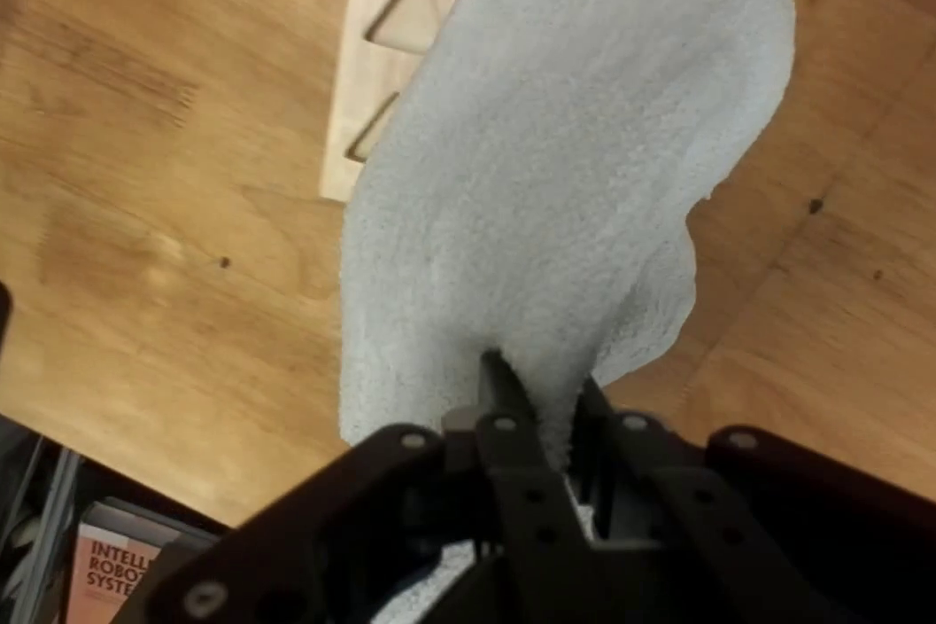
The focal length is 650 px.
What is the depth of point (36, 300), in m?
0.343
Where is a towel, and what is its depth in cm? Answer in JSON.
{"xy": [587, 104], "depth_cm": 14.3}
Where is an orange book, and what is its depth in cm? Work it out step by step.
Location: (123, 532)
Endpoints: (85, 511), (139, 580)
Size in pixels = √((139 - 85)² + (580 - 511)²) = 88 px
Actual size ≈ 11.3 cm
Distance = focal length · actual size / size in pixels = 650 · 11.3 / 88 = 83.5 cm
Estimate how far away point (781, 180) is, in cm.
27.2
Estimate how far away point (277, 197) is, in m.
0.308
